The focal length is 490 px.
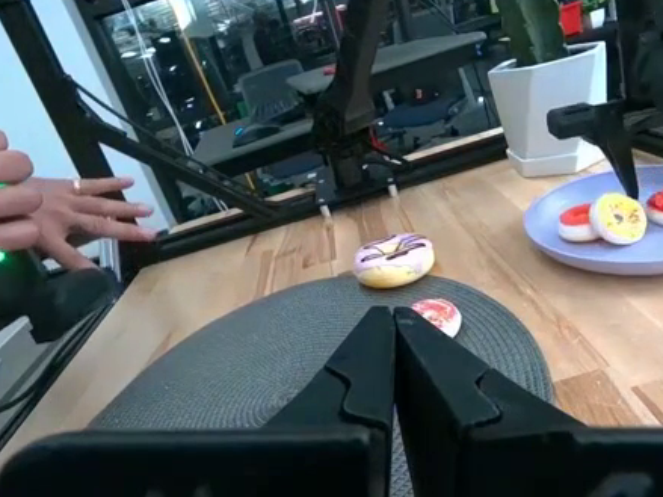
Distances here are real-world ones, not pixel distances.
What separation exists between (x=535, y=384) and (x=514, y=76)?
1.378 feet

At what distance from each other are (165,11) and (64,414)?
3.447m

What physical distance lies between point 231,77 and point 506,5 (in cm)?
317.1

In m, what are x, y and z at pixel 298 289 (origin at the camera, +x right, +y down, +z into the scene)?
(-0.036, 0.044, 0.542)

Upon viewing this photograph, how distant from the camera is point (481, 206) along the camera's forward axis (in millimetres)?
601

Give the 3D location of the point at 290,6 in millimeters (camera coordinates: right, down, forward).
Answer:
(-280, -1664, 3364)

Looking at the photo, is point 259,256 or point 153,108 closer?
point 259,256

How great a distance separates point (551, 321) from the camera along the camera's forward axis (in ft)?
1.201

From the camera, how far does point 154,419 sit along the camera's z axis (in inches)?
15.99

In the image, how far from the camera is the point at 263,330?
0.482 metres

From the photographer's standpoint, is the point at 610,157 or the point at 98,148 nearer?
the point at 610,157

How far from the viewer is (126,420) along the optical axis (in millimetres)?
416

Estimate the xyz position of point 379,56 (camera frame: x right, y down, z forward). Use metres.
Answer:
(0.139, -0.552, 1.402)

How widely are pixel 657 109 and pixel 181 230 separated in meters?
0.696

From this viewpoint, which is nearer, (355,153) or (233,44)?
(355,153)

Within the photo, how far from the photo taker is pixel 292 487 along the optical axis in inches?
1.43

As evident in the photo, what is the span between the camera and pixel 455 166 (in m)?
0.747

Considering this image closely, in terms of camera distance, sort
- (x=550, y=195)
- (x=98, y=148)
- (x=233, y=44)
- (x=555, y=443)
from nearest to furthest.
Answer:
1. (x=555, y=443)
2. (x=550, y=195)
3. (x=98, y=148)
4. (x=233, y=44)

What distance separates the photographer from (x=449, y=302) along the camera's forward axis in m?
0.396

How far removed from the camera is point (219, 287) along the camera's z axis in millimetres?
623

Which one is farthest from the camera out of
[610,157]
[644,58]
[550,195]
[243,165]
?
[243,165]

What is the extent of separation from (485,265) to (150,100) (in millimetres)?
3515

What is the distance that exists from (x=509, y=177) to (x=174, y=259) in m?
0.518
